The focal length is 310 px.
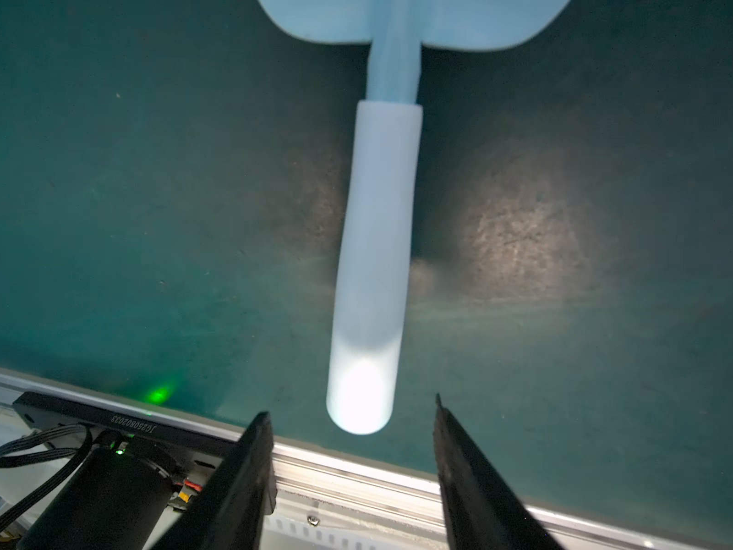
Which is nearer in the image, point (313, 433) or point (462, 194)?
point (462, 194)

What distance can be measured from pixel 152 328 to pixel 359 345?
0.413 feet

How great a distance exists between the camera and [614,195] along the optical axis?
0.305 feet

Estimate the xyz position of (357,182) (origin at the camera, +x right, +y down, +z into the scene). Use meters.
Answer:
(-0.003, -0.024, 0.082)

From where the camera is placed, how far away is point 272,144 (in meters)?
0.097

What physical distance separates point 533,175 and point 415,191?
0.034 m

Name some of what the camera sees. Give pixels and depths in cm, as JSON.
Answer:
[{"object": "light blue shovel", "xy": [375, 237], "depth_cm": 8.5}, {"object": "green mat", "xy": [96, 189], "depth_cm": 11.5}]

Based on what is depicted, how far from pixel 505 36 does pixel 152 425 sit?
0.843 ft

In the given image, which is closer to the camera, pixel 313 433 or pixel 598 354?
pixel 598 354

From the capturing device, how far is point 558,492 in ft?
0.579

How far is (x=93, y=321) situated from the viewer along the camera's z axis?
0.525ft

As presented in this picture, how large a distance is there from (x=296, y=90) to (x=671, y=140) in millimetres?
101

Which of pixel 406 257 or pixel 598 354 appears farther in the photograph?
pixel 598 354

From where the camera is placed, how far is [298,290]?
0.128 m

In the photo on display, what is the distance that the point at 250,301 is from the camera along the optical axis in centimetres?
13.5

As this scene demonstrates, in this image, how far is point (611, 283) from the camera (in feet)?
0.353

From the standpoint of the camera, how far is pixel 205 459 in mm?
195

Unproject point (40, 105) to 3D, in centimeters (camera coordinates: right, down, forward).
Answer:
(-11.7, -5.6, 10.0)
